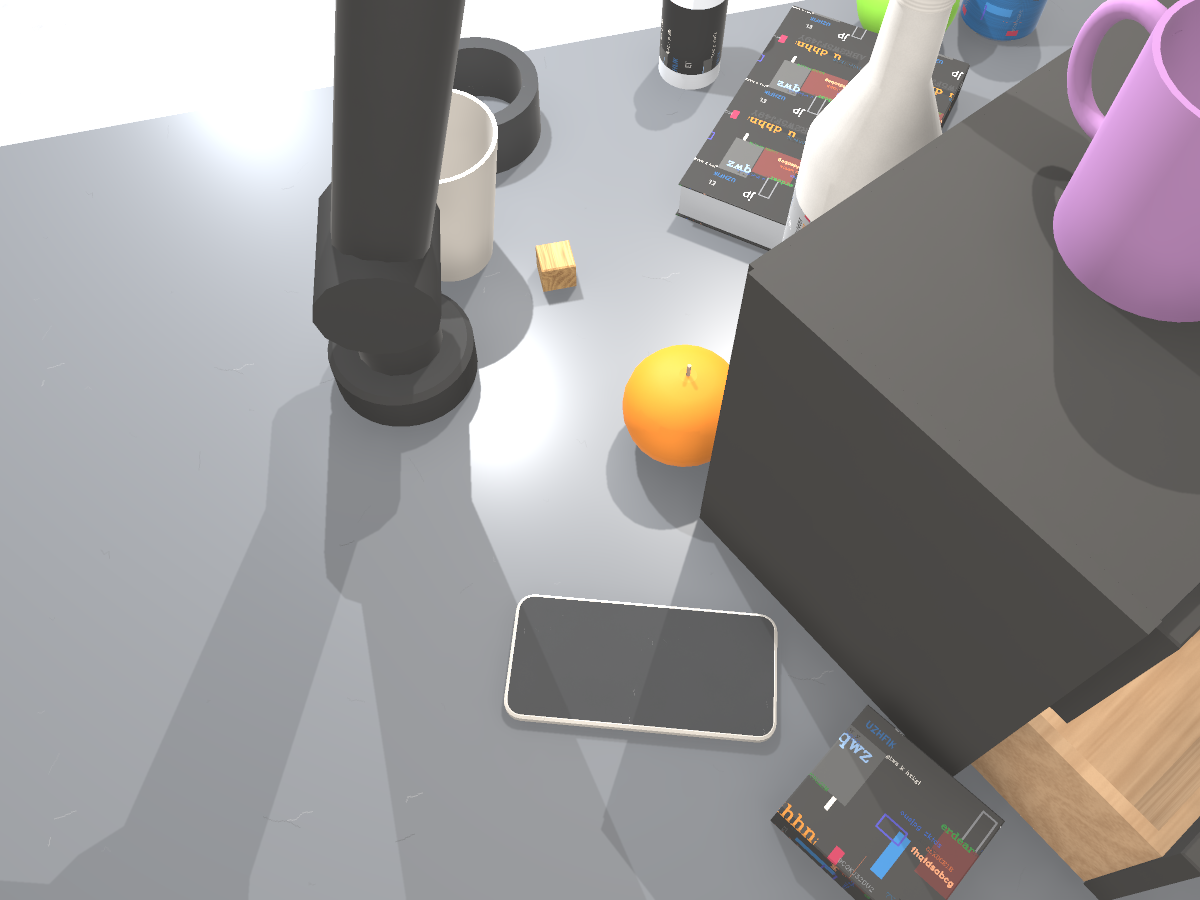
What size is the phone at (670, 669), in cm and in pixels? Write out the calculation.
Physical size ≈ 15.6 cm
Opposite edges: (510, 655), (776, 679)
Apparent size = √((776 - 510)² + (679 - 655)²) = 267 px
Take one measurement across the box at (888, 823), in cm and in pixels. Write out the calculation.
Physical size ≈ 8.3 cm
Opposite edges: (838, 883), (938, 765)
Apparent size = √((938 - 838)² + (883 - 765)²) = 155 px
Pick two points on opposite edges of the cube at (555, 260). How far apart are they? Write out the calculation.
Physical size ≈ 3.2 cm
Opposite edges: (552, 243), (560, 288)
Apparent size = √((560 - 552)² + (288 - 243)²) = 46 px
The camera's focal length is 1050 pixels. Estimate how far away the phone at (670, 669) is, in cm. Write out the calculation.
Distance from the camera = focal length · physical size / apparent size = 1050 · 15.6 / 267 = 61.3 cm
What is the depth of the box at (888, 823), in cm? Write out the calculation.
Distance from the camera = focal length · physical size / apparent size = 1050 · 8.3 / 155 = 56.2 cm
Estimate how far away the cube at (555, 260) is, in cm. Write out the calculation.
Distance from the camera = focal length · physical size / apparent size = 1050 · 3.2 / 46 = 73.0 cm
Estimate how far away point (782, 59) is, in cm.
83.1
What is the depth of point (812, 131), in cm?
57.5
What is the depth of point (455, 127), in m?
0.722
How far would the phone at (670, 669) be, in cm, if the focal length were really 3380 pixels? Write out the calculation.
Distance from the camera = focal length · physical size / apparent size = 3380 · 15.6 / 267 = 197.5 cm
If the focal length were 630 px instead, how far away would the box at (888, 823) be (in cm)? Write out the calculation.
Distance from the camera = focal length · physical size / apparent size = 630 · 8.3 / 155 = 33.7 cm
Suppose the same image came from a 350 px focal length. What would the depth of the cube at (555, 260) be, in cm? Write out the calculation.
Distance from the camera = focal length · physical size / apparent size = 350 · 3.2 / 46 = 24.3 cm
